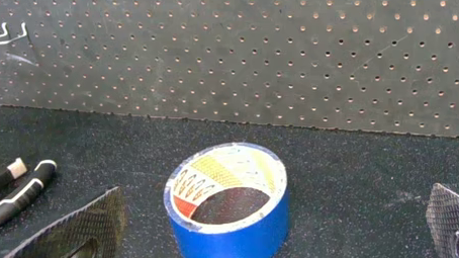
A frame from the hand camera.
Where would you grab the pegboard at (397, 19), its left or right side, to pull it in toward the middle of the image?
left
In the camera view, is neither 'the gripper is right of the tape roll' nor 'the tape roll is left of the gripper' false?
yes
